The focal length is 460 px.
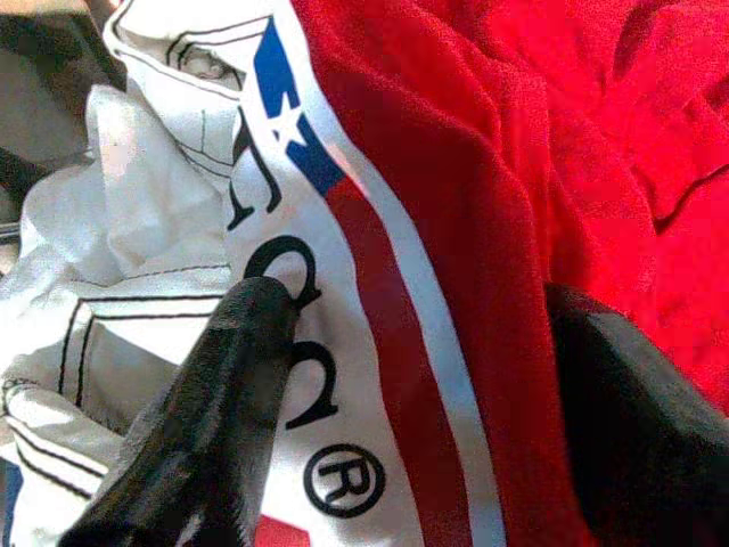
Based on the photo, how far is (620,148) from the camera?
0.137 meters

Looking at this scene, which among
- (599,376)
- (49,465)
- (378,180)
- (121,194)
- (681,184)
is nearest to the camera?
(599,376)

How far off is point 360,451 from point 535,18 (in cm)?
13.5

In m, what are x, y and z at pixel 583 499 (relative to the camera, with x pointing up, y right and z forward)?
(-0.035, 0.033, 0.067)

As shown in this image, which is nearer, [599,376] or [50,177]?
[599,376]

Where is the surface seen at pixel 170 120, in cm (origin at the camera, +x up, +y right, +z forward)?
(5.8, -7.6, 17.8)

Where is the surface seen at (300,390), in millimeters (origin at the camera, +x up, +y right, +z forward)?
(-26, -13, 96)

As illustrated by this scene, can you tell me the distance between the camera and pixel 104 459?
0.395ft

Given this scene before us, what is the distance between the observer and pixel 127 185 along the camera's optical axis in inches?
7.14

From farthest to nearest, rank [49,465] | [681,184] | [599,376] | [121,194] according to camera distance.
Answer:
1. [121,194]
2. [681,184]
3. [49,465]
4. [599,376]

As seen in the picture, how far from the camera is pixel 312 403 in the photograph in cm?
9.4

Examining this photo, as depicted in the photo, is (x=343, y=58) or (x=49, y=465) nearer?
(x=343, y=58)

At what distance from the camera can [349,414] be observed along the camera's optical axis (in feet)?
0.297

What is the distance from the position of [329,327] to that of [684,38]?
144 mm

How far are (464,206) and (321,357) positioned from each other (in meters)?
0.043

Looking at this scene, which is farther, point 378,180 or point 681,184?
point 681,184

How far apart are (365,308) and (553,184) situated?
57 mm

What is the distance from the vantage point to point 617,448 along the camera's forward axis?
6.2 centimetres

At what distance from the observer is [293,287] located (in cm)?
10.5

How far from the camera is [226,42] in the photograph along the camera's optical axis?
0.622 feet

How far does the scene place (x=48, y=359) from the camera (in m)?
0.150

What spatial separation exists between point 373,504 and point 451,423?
26 millimetres

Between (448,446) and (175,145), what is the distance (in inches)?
6.35
